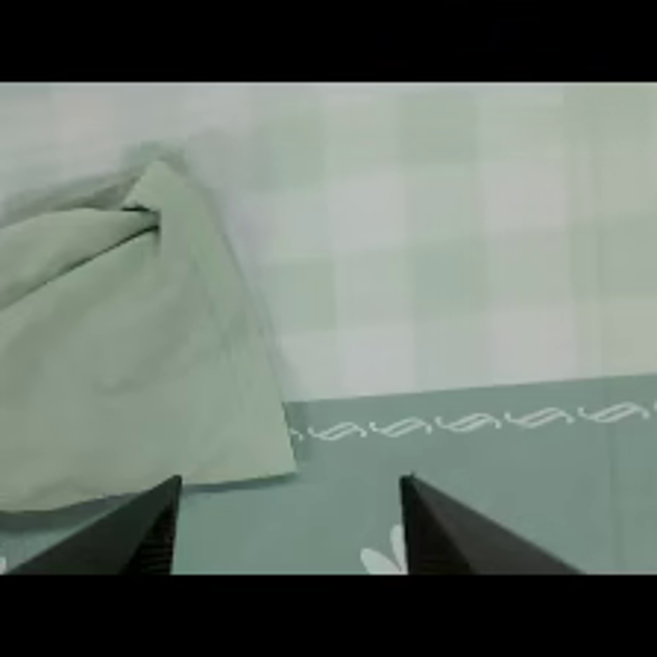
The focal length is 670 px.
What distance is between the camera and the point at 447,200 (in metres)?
0.348

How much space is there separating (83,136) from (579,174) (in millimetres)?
271

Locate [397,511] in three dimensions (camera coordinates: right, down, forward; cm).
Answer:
(6.3, 8.2, 37.5)

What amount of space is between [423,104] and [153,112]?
15.0 cm

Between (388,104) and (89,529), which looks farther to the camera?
(388,104)

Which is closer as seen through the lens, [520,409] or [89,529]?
[89,529]

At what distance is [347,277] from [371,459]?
0.102 m

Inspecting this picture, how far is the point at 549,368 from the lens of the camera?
34.7cm

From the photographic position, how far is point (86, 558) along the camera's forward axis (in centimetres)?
13.6

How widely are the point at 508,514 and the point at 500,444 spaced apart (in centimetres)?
3.9

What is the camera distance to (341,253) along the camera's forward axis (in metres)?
0.364

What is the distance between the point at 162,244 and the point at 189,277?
0.080 feet

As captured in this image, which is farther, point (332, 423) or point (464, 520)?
point (332, 423)

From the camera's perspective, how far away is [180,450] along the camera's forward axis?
0.401 meters

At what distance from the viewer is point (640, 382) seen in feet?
1.108

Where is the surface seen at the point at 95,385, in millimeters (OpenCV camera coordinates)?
(-115, 12, 409)

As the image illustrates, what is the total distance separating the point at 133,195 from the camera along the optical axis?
1.272 feet

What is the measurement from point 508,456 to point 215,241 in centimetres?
19.8

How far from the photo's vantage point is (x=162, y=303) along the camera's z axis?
39.2cm

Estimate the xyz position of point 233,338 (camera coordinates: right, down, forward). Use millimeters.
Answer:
(-30, -15, 385)

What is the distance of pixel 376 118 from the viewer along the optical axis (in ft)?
1.155
